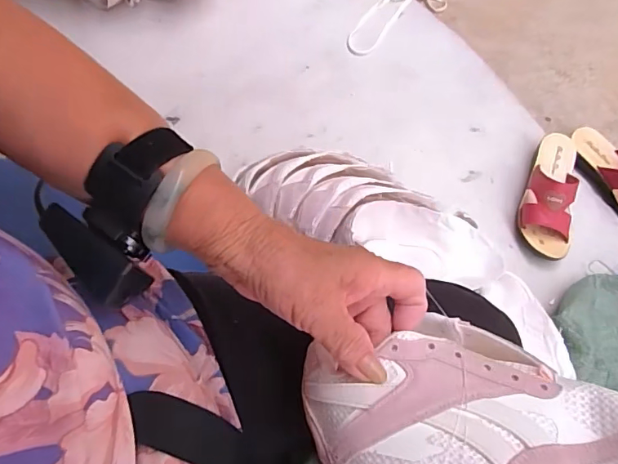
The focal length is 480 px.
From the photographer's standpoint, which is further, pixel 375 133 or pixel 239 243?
pixel 375 133

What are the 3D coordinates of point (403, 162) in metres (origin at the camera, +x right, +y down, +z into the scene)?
(0.176, -0.128, 0.872)

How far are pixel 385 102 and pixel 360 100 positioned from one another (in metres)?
0.05

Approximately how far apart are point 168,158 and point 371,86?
0.72 metres

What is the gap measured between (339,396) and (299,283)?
0.246 ft

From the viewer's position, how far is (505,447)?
0.788ft

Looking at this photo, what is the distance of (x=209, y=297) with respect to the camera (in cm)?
38.1

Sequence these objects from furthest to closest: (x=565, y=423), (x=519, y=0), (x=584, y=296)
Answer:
(x=519, y=0) → (x=584, y=296) → (x=565, y=423)

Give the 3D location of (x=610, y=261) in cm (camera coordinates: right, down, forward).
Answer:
(50.2, 5.0, 76.7)

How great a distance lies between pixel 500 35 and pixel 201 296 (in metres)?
0.88

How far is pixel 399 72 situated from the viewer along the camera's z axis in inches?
36.53

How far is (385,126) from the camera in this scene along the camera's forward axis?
35.14 inches

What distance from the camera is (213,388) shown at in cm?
34.5

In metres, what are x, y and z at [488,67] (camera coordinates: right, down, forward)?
(0.354, -0.323, 0.918)

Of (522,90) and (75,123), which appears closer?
(75,123)

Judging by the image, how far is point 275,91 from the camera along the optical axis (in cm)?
92.0

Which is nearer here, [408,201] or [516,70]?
[408,201]

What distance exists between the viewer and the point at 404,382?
0.26 meters

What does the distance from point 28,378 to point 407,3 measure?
1013 millimetres

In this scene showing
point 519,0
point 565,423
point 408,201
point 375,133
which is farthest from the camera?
point 519,0

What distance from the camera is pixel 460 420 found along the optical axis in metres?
0.25

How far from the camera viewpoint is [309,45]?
37.52 inches
